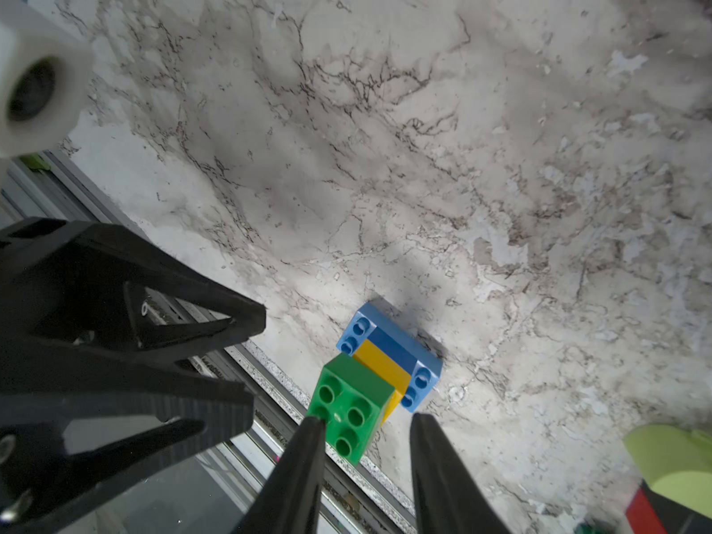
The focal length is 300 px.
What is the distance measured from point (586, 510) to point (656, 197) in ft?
0.565

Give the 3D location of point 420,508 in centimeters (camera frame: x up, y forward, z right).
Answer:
(-6.3, 8.4, 1.8)

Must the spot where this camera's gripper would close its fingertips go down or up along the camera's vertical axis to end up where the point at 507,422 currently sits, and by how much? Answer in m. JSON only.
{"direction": "down", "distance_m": 0.041}

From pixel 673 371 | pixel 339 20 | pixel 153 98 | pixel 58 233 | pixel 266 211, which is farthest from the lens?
pixel 153 98

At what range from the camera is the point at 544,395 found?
178 mm

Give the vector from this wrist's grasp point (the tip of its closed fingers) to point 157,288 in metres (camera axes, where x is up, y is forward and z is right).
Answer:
(0.042, 0.026, -0.082)

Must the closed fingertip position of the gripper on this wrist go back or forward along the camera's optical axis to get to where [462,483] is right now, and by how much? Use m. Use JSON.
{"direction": "back", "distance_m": 0.030}

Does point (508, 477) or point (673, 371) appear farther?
point (508, 477)

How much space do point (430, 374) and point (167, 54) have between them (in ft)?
0.995

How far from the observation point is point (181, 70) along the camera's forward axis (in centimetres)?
24.2

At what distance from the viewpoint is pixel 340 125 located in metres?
0.199

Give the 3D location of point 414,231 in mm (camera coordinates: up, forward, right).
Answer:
(21, 192, 38)

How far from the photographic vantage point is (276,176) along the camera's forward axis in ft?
0.735

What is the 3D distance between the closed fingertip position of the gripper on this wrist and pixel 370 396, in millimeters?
26

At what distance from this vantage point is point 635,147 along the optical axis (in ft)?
0.475

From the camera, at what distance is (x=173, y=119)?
0.828 feet

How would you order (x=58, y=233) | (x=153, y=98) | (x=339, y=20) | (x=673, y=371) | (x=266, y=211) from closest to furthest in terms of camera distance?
(x=58, y=233), (x=673, y=371), (x=339, y=20), (x=266, y=211), (x=153, y=98)

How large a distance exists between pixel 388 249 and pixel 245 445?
0.711ft

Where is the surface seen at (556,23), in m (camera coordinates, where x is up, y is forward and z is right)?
(0.115, 0.149, 0.101)

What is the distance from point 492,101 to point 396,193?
7.0cm

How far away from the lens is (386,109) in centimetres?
18.6

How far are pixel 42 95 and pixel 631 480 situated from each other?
28.2cm

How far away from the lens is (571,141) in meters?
0.154

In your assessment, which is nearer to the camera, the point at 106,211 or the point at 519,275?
the point at 519,275

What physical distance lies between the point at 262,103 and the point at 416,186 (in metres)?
0.128

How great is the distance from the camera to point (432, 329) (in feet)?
0.647
